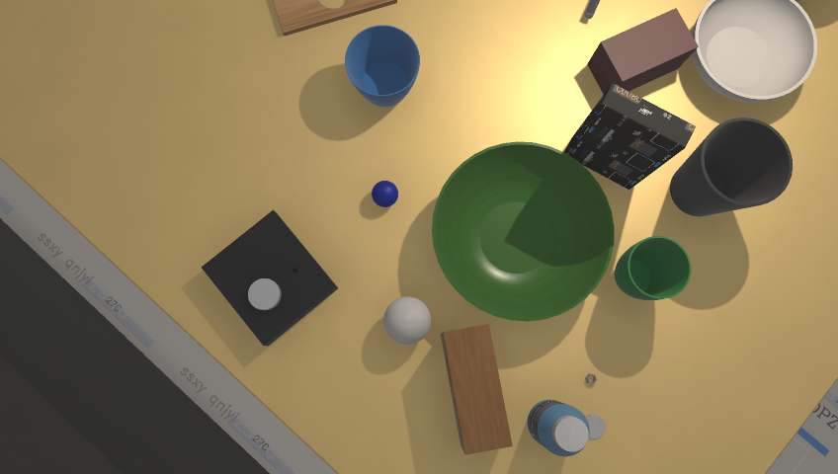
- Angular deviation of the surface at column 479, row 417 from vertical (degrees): 90
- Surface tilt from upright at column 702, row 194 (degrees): 7
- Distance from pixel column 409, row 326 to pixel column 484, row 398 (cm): 10.0
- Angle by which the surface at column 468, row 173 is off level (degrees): 60
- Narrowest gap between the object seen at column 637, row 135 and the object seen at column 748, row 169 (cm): 2.4
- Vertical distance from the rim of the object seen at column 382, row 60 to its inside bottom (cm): 6.1
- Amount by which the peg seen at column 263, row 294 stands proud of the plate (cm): 0.8
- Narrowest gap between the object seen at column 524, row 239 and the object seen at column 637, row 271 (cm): 1.0
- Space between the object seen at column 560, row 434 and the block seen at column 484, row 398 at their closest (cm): 2.6
